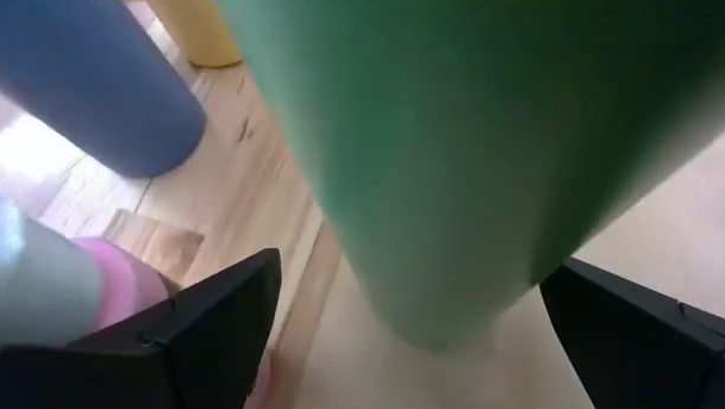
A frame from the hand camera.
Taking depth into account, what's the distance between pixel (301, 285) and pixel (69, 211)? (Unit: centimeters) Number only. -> 10.9
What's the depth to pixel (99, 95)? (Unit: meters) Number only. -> 0.135
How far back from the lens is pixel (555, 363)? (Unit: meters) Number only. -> 0.131
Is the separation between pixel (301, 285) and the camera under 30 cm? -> Yes.
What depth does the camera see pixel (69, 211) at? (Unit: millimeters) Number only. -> 168
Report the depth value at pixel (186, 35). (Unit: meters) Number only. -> 0.180
